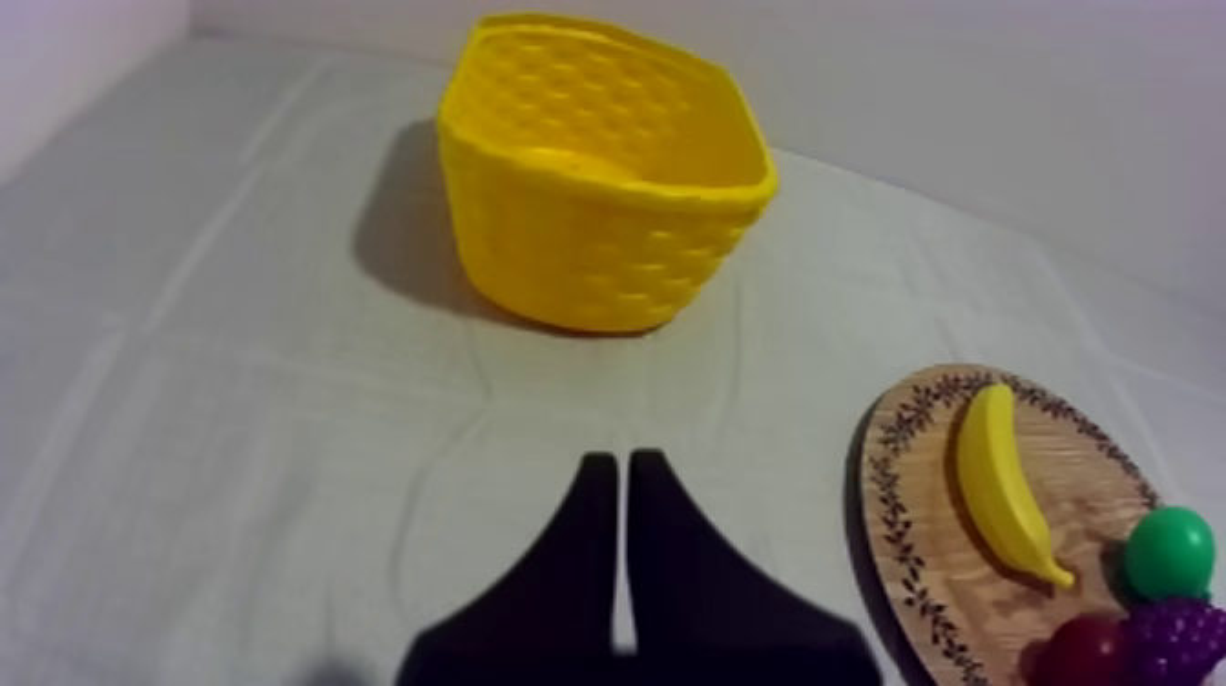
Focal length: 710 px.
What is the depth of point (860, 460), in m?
0.409
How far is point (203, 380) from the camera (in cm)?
33.1
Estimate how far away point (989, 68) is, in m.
0.648
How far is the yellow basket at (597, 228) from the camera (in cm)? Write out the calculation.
Actual size ≈ 17.4 cm
Opposite edges: (438, 124), (740, 232)
Apparent size = √((740 - 438)² + (232 - 124)²) = 321 px
Depth = focal length × actual size / apparent size = 710 × 17.4 / 321 = 38.5 cm
